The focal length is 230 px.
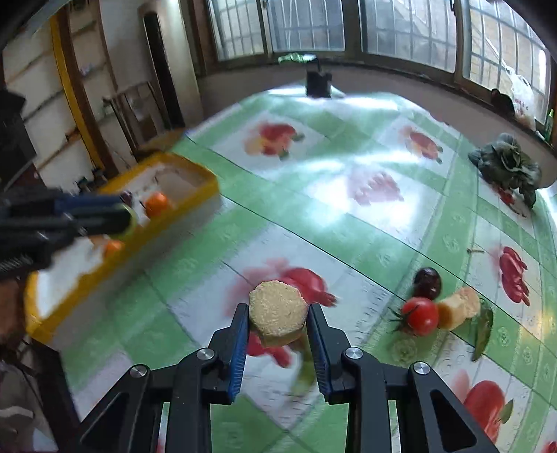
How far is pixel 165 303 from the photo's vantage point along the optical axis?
0.181 metres

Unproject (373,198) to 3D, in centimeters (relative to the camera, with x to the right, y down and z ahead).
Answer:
(11.5, -3.6, 25.8)

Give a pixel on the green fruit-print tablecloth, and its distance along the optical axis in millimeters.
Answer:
(383, 227), 223 millimeters

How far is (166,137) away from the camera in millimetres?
1451

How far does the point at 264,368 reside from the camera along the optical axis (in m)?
0.137

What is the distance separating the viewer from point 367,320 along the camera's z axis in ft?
0.511

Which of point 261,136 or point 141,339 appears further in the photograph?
point 261,136

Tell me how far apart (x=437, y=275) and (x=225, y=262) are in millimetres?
193

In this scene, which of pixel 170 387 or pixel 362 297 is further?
pixel 362 297

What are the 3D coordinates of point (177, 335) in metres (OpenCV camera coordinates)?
(-0.084, 0.088, 0.159)

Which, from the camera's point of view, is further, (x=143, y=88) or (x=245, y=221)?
(x=143, y=88)

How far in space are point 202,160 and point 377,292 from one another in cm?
32.3

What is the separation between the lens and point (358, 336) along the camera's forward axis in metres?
0.148

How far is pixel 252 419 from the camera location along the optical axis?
0.109m

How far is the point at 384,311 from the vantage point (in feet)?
0.520

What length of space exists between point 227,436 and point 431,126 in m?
0.594

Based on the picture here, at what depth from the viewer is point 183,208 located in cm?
22.4

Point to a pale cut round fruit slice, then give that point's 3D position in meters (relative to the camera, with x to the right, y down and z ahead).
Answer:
[278, 311], at (0.000, 0.042, 0.107)

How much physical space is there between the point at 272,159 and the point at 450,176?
298 mm
